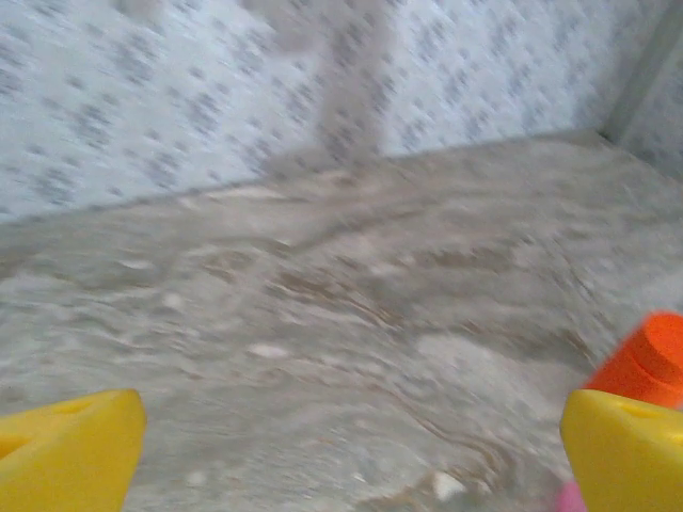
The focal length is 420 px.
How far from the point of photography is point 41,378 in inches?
13.35

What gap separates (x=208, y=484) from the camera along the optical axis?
0.957 ft

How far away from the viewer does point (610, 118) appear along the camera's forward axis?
765 mm

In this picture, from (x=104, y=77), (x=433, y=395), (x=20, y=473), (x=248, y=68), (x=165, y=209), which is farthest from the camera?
(x=165, y=209)

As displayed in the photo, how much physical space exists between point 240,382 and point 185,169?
0.29 metres

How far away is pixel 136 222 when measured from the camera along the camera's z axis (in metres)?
0.48

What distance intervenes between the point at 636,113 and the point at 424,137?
41.7 cm

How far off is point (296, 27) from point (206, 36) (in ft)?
0.32

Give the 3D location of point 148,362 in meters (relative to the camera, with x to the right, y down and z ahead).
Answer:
(-0.170, 0.091, 0.357)

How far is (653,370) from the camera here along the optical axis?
0.906 feet

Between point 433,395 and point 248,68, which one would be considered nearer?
point 433,395

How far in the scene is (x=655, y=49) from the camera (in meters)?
0.68

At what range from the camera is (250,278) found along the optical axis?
43.5 cm

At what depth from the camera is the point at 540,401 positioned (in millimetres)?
357

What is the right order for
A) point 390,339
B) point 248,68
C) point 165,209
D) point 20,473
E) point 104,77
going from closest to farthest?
point 20,473 < point 390,339 < point 104,77 < point 248,68 < point 165,209

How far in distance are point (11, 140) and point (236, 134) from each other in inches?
8.98

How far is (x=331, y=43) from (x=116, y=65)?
0.23m

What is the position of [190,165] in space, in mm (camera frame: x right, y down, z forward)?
(-193, -112, 517)

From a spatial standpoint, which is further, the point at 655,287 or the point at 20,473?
the point at 655,287

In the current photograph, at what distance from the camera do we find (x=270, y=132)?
53.0cm

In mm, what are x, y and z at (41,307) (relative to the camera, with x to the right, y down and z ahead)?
(-287, 48, 389)

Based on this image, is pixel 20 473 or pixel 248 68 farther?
pixel 248 68

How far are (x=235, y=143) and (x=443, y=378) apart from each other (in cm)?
36.8
